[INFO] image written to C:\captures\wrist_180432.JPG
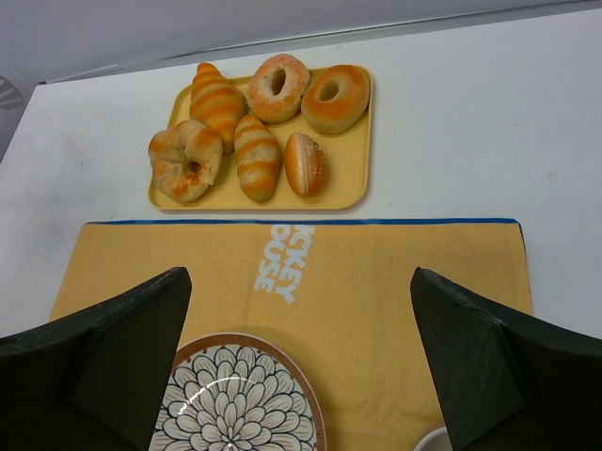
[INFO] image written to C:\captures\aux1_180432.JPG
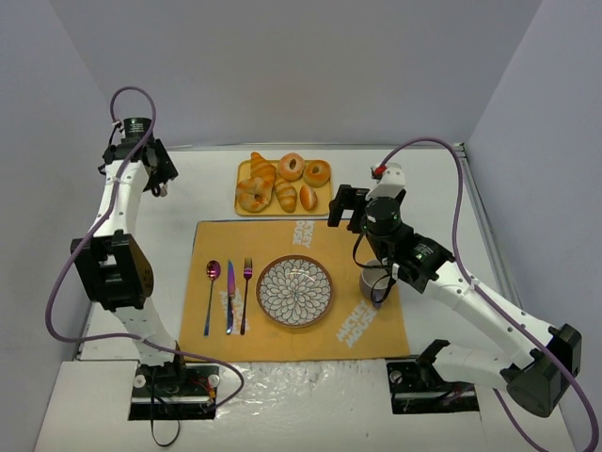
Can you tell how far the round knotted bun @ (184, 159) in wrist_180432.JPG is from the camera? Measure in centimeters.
49.3cm.
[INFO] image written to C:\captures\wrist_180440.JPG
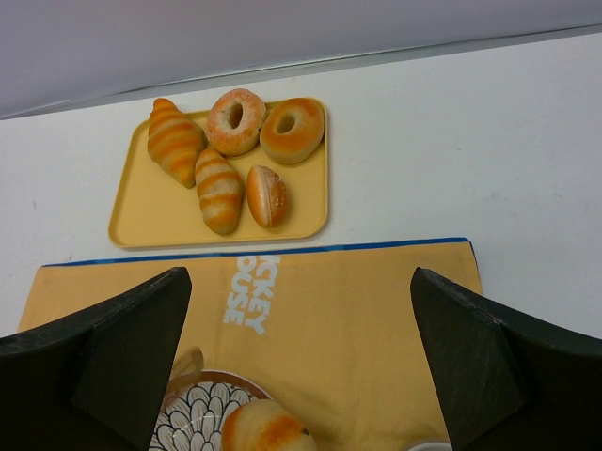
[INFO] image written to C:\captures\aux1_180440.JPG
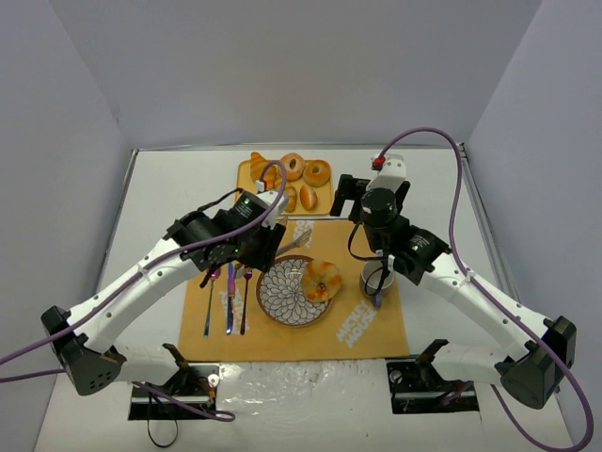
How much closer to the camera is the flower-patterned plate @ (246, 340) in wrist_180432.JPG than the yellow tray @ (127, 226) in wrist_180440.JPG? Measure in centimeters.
14.0cm.
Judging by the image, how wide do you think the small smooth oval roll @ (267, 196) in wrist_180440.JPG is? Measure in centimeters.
4.9cm.
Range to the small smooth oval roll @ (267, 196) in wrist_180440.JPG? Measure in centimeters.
43.6cm.
